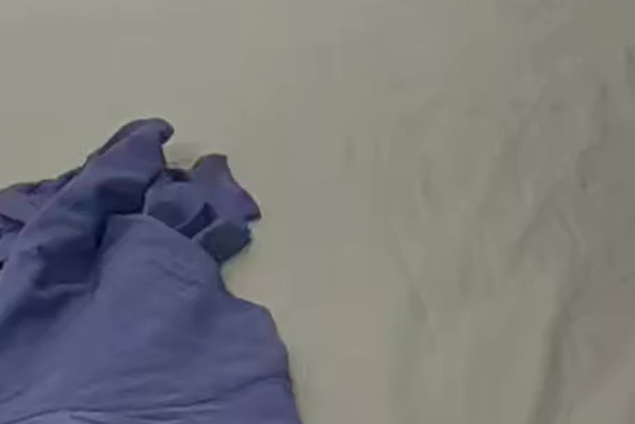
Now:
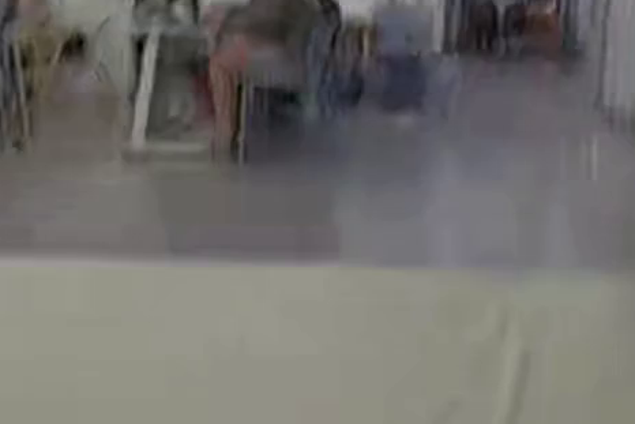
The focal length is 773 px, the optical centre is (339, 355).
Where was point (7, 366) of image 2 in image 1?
[73, 19]
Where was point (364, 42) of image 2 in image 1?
out of view
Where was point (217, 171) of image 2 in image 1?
out of view
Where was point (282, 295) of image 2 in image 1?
out of view
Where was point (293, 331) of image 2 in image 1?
out of view
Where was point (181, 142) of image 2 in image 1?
out of view
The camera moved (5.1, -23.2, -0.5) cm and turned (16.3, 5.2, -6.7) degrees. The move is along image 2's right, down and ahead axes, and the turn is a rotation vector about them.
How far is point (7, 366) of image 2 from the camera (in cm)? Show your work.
Same point in image 1: (73, 19)
Lens distortion: too large to triangulate
Depth by eye ≈ 100.0 cm
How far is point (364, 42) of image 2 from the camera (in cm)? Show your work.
Same point in image 1: out of view, so can't triangulate
Depth by eye ≈ 614.7 cm
